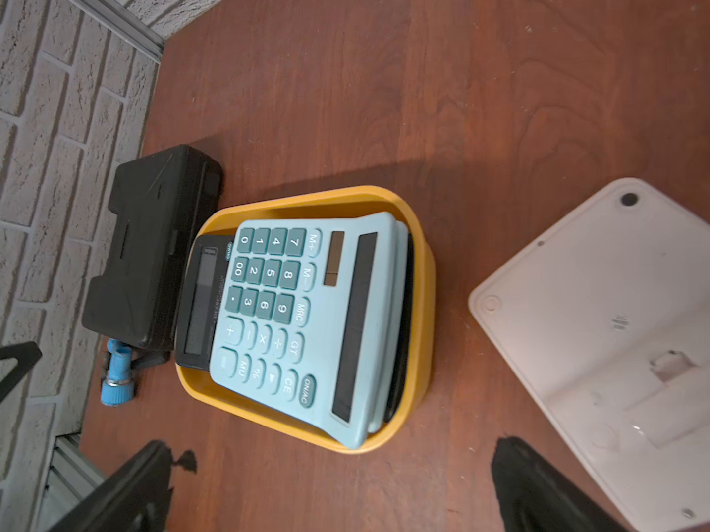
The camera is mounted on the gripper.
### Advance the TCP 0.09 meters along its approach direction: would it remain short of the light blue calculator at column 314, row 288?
yes

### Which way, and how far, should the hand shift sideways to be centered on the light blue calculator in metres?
0.016 meters left

